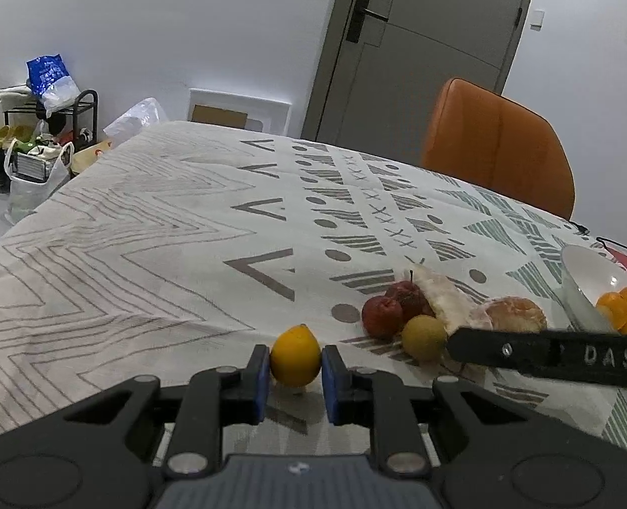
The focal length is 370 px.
Q: Do you see an orange chair anywhere? Return a boolean.
A: true
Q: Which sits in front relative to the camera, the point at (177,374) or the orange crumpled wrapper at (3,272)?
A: no orange crumpled wrapper visible
Q: patterned cloth visible? Return a boolean.
A: true
Q: how far is it the yellow-green fruit at (424,337) to the point at (75,309)
Use cm.
A: approximately 18.7cm
Q: i need the depth for the point at (140,172)
Use cm.
A: approximately 30.5cm
Q: Find the bowl. Give the pixel, then the depth in cm.
A: (586,279), 32.3cm
